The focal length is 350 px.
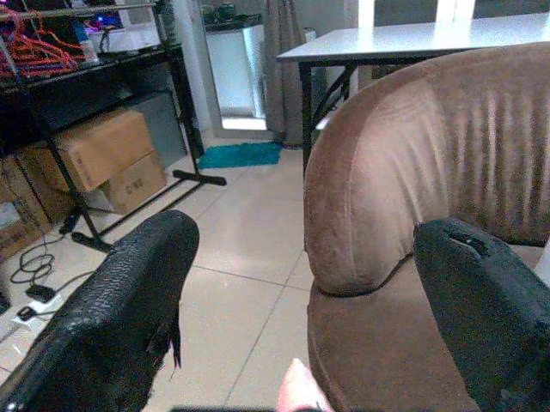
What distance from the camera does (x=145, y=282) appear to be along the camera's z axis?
0.228 ft

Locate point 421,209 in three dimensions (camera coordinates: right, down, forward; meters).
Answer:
(0.267, 0.009, 0.671)

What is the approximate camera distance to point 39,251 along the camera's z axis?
4.807ft

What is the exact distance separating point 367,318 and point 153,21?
1.64 meters

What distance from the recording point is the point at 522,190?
0.66 meters

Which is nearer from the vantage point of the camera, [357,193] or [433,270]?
[433,270]

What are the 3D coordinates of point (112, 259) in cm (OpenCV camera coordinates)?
(-3.2, 1.0, 6.6)

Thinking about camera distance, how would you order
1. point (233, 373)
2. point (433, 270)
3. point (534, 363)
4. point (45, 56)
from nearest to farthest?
point (534, 363) < point (433, 270) < point (233, 373) < point (45, 56)

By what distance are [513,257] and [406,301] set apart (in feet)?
1.87

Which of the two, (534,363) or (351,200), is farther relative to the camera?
(351,200)

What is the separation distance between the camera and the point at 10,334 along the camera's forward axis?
1.12 metres

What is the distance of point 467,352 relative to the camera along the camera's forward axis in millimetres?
73

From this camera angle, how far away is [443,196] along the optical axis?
0.68 metres

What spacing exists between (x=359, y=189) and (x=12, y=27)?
128.6 cm

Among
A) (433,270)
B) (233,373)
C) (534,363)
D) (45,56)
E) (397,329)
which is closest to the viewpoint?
(534,363)

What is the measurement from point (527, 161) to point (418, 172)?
0.20 meters

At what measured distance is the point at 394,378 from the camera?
1.619ft

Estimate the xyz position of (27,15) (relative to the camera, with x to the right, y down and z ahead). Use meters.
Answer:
(-0.814, -0.609, 1.115)

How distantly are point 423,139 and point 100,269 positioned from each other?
2.218 ft

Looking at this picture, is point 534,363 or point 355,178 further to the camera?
point 355,178

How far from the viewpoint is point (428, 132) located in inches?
25.94

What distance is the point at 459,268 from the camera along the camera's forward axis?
0.259 ft
